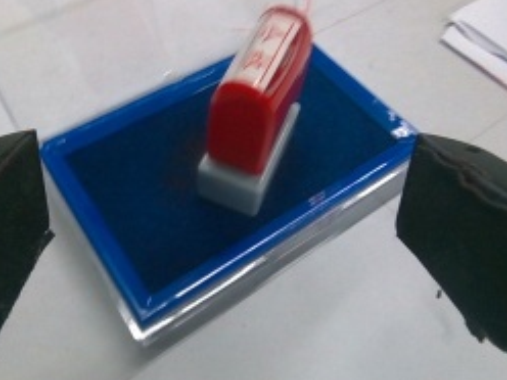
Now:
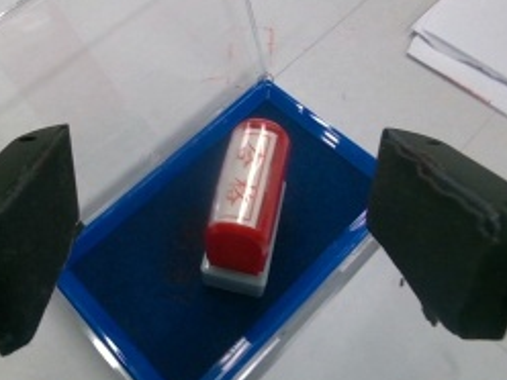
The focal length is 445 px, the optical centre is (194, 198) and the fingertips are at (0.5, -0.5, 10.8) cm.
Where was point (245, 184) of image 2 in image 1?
[260, 55]
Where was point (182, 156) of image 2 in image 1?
[198, 81]
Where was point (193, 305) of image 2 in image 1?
[182, 212]
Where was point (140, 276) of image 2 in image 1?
[133, 177]
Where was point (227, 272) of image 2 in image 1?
[225, 170]
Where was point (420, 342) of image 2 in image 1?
[414, 299]
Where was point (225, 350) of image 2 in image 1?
[206, 258]
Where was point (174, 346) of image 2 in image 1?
[155, 245]
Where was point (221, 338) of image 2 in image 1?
[204, 247]
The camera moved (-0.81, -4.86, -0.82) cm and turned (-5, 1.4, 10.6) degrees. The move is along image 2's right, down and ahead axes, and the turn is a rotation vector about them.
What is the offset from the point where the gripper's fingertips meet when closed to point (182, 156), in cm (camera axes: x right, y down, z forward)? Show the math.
In image 1: (198, 81)
Lens distortion: small
With the camera's turn undone = (198, 81) rotated by (5, -1.4, -10.6) degrees = (161, 41)
Disparity in y = 41 − 156 = -115 px
Pixels from centre = 41 − 198 = -157 px
Depth = (focal length × move down − pixels from centre × move ahead) ÷ disparity = (445 × (-4.86) − (-157) × (-0.82)) ÷ (-115) = (-2162.7 − 128.74) ÷ (-115) = -2291.44 ÷ (-115) = 19.9 cm
Right of the camera = (x − centre x) × depth ÷ focal length = (182 − 194) × 19.9 ÷ 445 = -0.5 cm
Down from the camera = (y − centre y) × depth ÷ focal length = (156 − 198) × 19.9 ÷ 445 = -1.9 cm
From the fingertips = (right, down, depth) − fingertips = (-0.5, -1.9, 19.9) − (0.5, -0.5, 10.8) = (-1.0, -1.4, 9.1) cm
Between the fingers? no
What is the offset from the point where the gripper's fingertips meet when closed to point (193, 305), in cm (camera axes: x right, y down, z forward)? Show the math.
In image 1: (182, 212)
Lens distortion: small
With the camera's turn undone = (182, 212) rotated by (5, -1.4, -10.6) degrees = (170, 176)
Disparity in y = 176 − 305 = -129 px
Pixels from centre = 176 − 198 = -22 px
Depth = (focal length × move down − pixels from centre × move ahead) ÷ disparity = (445 × (-4.86) − (-22) × (-0.82)) ÷ (-129) = (-2162.7 − 18.04) ÷ (-129) = -2180.74 ÷ (-129) = 16.9 cm
Right of the camera = (x − centre x) × depth ÷ focal length = (193 − 194) × 16.9 ÷ 445 = 0.0 cm
Down from the camera = (y − centre y) × depth ÷ focal length = (305 − 198) × 16.9 ÷ 445 = 4.1 cm
From the fingertips = (right, down, depth) − fingertips = (0.0, 4.1, 16.9) − (0.5, -0.5, 10.8) = (-0.5, 4.6, 6.1) cm
Between the fingers? no
